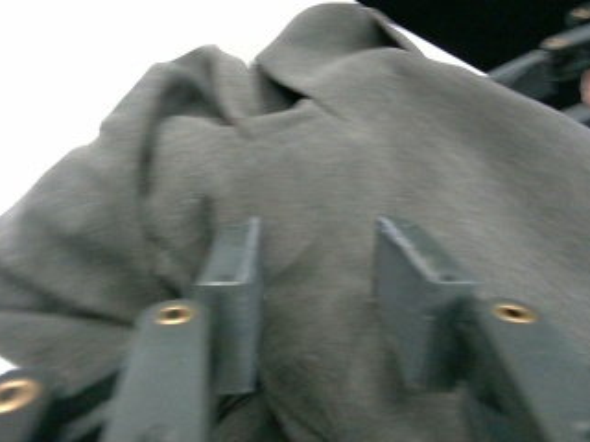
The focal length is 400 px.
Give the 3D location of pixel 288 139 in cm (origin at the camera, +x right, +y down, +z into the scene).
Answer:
(-0.4, -4.3, 20.8)

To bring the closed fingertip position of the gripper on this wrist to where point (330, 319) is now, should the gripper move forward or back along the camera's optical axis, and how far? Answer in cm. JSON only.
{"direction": "forward", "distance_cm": 5.1}

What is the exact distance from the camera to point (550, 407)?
51 millimetres

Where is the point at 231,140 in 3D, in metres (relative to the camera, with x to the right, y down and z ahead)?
(-0.034, -0.043, 0.211)

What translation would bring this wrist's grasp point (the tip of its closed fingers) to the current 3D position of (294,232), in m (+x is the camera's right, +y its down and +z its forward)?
(-0.008, -0.001, 0.073)

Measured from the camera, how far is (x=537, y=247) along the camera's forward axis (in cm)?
17.3

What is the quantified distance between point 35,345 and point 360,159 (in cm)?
16.4

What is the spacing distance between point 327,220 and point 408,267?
0.094m

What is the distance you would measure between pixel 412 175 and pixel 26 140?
0.225 metres

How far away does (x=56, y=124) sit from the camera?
0.250 metres

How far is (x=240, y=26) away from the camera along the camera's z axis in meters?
0.375

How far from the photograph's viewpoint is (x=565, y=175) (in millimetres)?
179

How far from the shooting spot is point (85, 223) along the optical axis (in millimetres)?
181

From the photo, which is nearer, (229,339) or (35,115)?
(229,339)

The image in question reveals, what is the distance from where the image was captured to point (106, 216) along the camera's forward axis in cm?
18.5

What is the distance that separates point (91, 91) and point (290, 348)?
23.2cm

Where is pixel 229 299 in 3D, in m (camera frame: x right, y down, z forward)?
(-0.014, 0.016, 0.084)

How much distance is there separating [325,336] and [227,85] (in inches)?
6.30

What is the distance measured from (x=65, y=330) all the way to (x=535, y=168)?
0.720 ft

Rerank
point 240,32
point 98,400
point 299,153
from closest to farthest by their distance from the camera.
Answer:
point 98,400 < point 299,153 < point 240,32

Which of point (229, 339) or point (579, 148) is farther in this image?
point (579, 148)

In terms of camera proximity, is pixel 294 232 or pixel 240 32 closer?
pixel 294 232

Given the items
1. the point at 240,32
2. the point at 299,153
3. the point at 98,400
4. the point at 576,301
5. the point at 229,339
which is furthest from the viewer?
the point at 240,32

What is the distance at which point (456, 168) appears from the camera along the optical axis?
0.631ft

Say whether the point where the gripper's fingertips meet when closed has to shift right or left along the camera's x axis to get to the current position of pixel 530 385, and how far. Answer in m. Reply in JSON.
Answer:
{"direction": "right", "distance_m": 0.025}

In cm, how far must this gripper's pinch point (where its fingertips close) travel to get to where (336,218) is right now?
7.6

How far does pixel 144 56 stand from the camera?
0.313m
